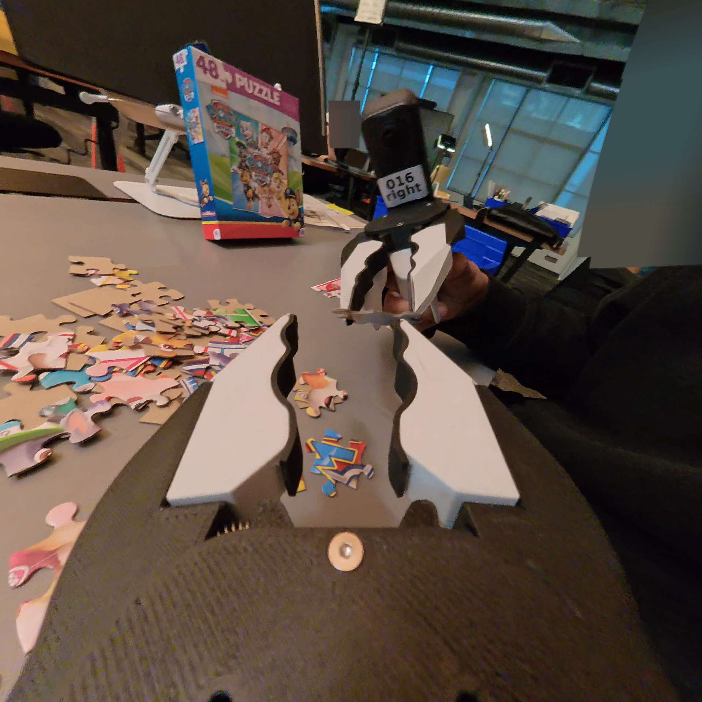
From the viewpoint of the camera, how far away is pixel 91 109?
1268mm

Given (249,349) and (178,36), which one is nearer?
(249,349)

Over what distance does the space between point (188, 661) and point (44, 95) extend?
6.532ft

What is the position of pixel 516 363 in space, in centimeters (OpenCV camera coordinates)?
(20.8, 1.5, 37.0)

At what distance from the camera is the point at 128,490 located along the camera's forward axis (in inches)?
2.48

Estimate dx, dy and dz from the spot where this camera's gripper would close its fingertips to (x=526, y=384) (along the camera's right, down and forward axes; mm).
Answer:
(236, 60, 243)

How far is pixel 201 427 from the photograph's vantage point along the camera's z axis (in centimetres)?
7.8

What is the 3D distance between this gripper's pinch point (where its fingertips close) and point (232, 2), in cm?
58.4

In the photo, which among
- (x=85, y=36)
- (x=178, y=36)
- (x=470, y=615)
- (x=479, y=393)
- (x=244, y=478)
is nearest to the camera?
(x=470, y=615)

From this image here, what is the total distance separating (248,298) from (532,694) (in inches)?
13.85

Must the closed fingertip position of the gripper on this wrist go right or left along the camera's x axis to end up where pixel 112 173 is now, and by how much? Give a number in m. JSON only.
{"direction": "left", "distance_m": 0.447}

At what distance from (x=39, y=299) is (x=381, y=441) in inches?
11.83

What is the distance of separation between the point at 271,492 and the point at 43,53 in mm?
495

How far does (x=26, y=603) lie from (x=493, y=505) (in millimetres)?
173

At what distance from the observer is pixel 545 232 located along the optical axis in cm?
153.3

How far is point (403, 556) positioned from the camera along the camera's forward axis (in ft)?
0.162

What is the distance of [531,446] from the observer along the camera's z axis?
7.3 centimetres

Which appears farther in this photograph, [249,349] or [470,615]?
[249,349]

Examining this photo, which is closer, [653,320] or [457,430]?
[457,430]

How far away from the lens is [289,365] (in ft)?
0.344

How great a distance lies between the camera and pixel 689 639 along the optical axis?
15.2cm

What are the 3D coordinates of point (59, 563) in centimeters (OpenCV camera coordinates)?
(-12.2, 8.9, 12.3)

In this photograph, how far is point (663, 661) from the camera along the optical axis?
0.156 metres

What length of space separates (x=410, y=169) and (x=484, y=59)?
6846 mm

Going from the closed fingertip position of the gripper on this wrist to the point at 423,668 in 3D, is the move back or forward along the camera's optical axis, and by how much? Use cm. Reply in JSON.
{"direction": "back", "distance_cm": 11.4}

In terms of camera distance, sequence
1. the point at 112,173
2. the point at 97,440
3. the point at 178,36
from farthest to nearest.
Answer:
the point at 112,173, the point at 178,36, the point at 97,440

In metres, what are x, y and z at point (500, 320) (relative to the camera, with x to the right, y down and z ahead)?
(0.175, -0.036, 0.345)
